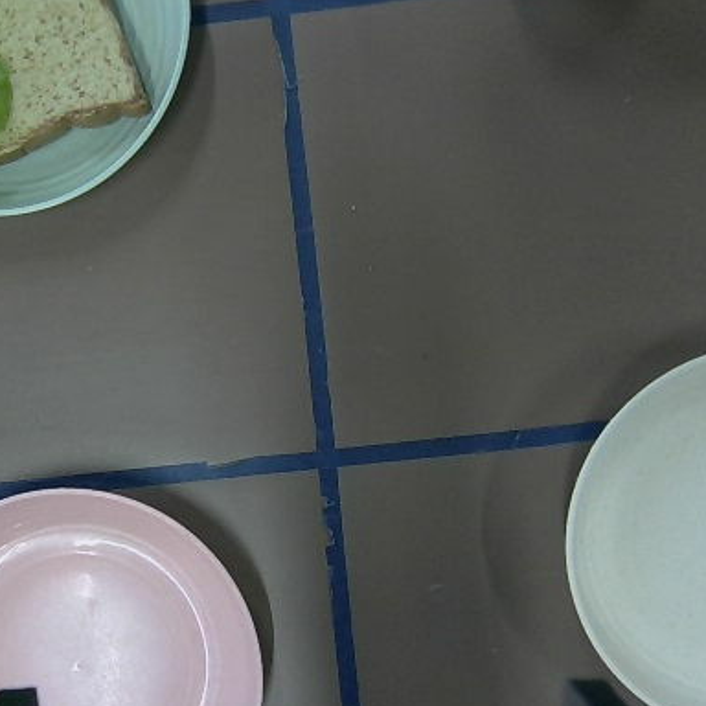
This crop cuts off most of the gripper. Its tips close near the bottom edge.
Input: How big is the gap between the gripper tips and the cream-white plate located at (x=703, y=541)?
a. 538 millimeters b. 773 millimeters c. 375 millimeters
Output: c.
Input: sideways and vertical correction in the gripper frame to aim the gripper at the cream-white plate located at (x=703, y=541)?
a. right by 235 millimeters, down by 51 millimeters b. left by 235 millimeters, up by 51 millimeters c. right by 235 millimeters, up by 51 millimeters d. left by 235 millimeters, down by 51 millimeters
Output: a.
